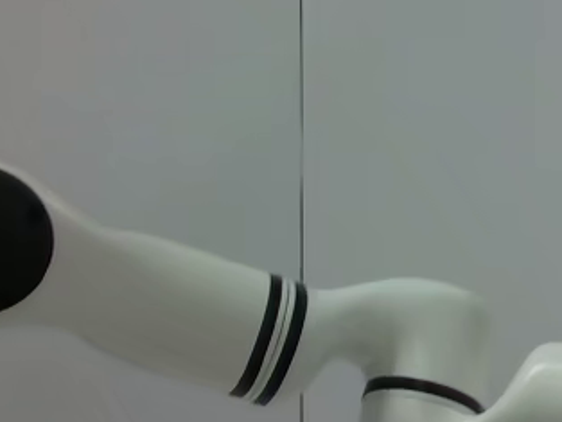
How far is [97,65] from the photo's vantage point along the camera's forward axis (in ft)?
2.66

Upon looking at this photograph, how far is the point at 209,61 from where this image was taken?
32.51 inches

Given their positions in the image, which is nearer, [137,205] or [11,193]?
[11,193]

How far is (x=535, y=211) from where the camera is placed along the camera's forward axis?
2.787 ft

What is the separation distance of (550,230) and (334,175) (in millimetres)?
179

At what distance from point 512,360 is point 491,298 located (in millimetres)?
50

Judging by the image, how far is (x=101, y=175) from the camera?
0.80 meters

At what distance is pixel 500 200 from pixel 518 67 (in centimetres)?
11.0

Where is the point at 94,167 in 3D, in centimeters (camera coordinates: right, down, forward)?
(-13.2, -3.1, 80.0)

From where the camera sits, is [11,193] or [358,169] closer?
[11,193]

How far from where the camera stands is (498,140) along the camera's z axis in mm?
854

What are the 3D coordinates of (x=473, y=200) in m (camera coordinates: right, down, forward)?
(0.150, -0.009, 0.844)

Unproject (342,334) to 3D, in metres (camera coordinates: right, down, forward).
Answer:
(0.028, 0.057, 0.496)

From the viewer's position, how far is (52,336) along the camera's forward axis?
0.78 meters

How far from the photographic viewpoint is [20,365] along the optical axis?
0.77 metres

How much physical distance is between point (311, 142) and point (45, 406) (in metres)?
0.27

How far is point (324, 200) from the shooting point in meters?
0.83

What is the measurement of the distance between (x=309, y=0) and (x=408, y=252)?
208 mm

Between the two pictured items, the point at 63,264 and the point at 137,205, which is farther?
the point at 137,205

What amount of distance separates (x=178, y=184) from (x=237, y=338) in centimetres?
34.1

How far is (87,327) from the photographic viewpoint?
0.48 m
